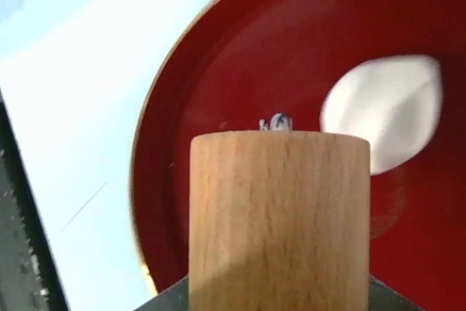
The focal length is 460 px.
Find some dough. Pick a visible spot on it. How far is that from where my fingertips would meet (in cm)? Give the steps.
Where the fingertips would meet: at (279, 249), depth ≈ 14.9 cm
Dough: at (385, 110), depth ≈ 27.8 cm
Forward = object depth - fingertip depth = 27.8 - 14.9 = 12.9 cm
Right of the fingertips ≈ 6.4 cm
Down from the fingertips ≈ -7.0 cm
Distance = √(forward² + right² + down²) = √(12.9² + 6.4² + (-7.0)²) = 16.0 cm
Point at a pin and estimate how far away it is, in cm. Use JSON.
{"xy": [279, 259], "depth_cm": 7.5}
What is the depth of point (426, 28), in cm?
28.2
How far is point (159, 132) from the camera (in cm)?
32.8
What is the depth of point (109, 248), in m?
0.360
